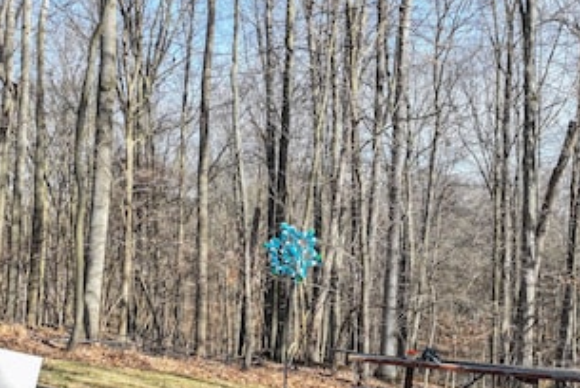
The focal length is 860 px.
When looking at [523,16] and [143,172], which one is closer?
[523,16]

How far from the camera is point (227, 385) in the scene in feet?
38.6

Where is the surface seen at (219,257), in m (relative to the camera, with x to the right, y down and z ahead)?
(-2.24, 2.06, 27.89)

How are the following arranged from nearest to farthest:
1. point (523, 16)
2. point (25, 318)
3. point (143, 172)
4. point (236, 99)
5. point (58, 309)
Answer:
1. point (523, 16)
2. point (236, 99)
3. point (25, 318)
4. point (143, 172)
5. point (58, 309)

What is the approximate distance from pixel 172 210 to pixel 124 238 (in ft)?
17.5

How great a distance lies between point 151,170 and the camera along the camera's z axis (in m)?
25.4

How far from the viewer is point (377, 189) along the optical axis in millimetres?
18361

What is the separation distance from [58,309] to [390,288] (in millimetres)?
18569

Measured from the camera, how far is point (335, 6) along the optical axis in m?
17.3

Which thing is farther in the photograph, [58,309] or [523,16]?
[58,309]

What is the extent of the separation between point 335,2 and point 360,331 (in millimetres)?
6592

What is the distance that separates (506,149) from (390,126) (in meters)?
7.21

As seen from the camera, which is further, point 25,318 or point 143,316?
point 143,316

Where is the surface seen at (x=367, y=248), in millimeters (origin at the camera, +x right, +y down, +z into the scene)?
(1538, 1067, 16808)

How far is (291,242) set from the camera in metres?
9.71

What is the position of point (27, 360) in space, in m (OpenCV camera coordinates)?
(-1.48, 0.95, 4.98)

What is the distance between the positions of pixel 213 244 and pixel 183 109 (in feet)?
24.1

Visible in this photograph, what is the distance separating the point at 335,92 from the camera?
1853cm

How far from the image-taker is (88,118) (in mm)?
17039

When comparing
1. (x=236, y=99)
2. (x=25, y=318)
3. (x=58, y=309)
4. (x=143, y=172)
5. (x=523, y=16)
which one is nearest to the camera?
(x=523, y=16)

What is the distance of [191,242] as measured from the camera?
2590 centimetres

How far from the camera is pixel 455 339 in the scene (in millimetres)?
26833

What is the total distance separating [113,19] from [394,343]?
6.49 metres
